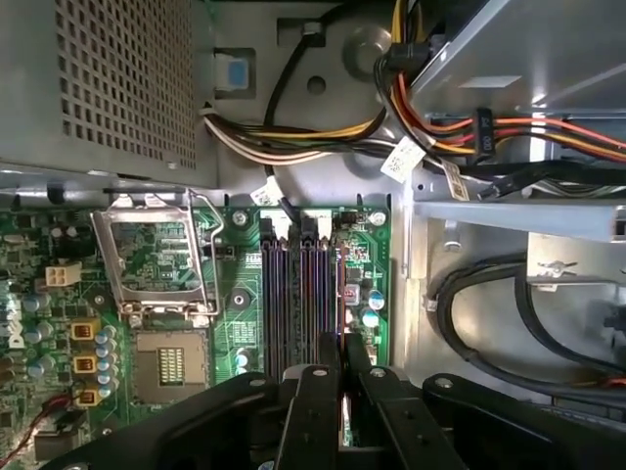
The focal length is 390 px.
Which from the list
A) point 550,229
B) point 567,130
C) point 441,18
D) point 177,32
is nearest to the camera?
point 550,229

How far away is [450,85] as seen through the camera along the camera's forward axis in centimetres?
14.7

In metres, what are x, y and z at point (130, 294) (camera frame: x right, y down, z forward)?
(-0.095, 0.028, 0.199)

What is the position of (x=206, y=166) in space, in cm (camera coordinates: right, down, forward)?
(-5.2, -3.6, 18.9)

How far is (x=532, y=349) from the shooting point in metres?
0.229

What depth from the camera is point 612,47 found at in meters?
0.109

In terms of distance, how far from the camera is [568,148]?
0.199 meters

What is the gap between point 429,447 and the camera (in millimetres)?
74

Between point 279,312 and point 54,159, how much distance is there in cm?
14.5

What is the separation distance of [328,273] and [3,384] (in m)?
0.188

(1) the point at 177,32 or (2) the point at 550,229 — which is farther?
(1) the point at 177,32

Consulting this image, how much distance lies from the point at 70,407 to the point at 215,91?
19.0 centimetres

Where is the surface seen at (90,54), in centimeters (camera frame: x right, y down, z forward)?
(-5.0, -4.2, 8.6)

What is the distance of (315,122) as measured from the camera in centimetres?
20.7

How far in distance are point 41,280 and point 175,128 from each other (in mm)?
122

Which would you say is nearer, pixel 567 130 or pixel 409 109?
pixel 409 109

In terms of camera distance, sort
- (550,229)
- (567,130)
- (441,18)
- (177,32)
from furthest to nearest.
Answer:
(567,130), (177,32), (441,18), (550,229)

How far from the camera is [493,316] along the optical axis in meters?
0.227

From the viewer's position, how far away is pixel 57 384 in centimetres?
21.0

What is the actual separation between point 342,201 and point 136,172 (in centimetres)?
12.2

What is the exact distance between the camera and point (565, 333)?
22.7cm

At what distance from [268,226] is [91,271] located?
10.1 cm
